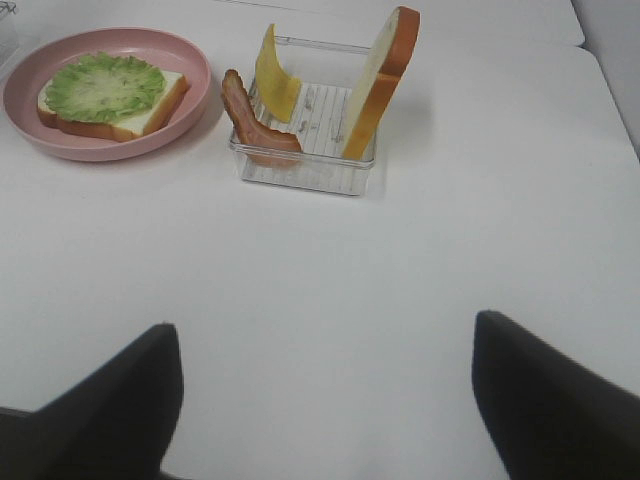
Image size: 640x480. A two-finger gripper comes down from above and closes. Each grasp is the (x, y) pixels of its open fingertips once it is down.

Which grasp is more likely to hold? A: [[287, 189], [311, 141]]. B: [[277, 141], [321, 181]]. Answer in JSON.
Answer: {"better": "A", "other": "finger_hits_object"}

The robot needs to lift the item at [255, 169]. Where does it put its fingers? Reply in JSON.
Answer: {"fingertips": [[292, 186], [303, 137]]}

